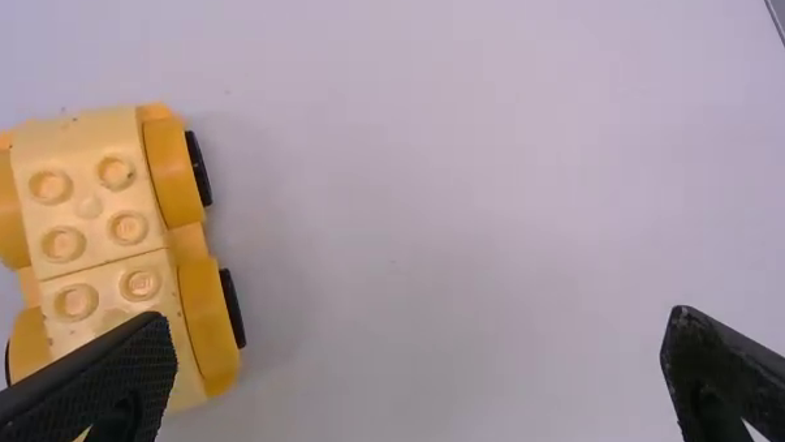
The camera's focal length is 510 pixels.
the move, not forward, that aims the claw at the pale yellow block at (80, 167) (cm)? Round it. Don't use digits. Left nine centimetres, then up one centimetre
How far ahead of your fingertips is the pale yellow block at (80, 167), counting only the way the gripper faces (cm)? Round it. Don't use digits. Five centimetres
